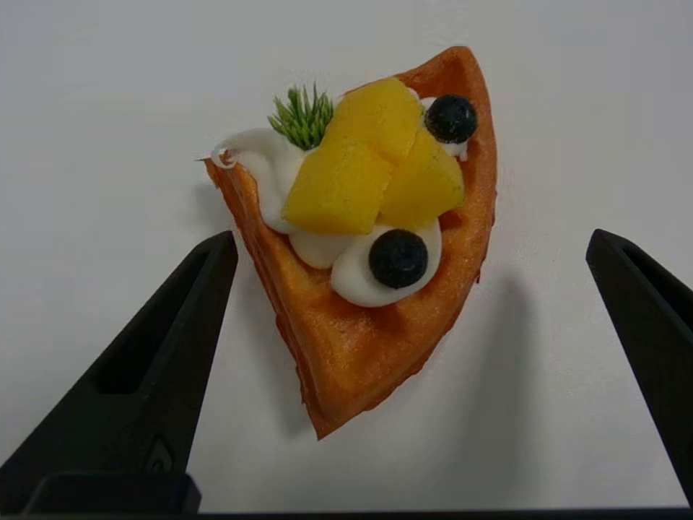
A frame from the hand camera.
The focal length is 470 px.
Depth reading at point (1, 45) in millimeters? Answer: 203 mm
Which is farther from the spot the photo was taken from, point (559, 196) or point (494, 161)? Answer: Point (559, 196)
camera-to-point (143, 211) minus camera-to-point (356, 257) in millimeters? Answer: 65 mm
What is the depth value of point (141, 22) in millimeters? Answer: 201 mm
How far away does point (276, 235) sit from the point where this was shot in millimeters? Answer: 122 mm
